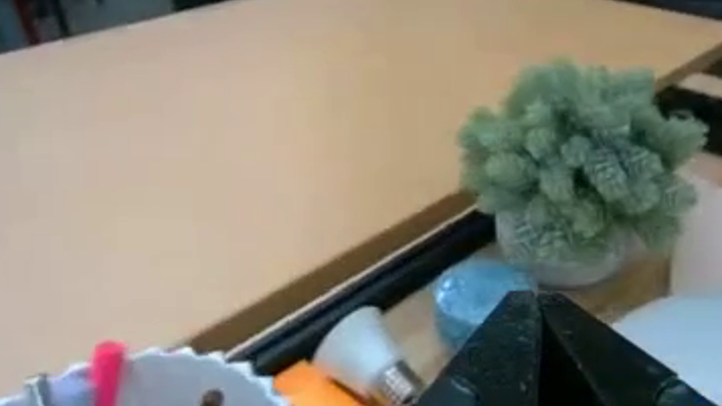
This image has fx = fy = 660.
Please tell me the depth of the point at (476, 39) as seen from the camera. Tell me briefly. Approximately 35.1 inches.
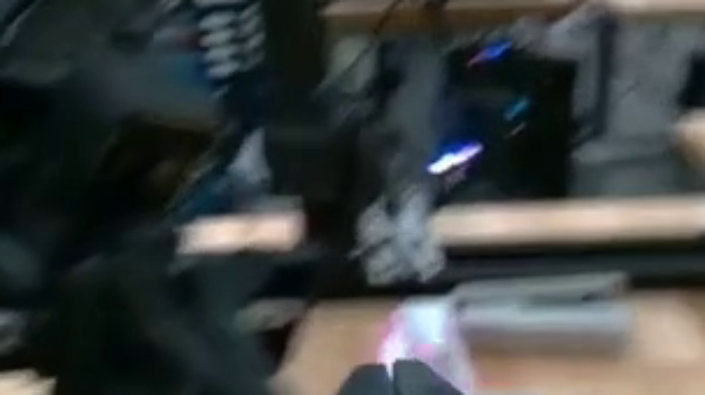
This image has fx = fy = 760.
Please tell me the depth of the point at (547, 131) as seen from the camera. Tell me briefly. Approximately 97.6 inches.
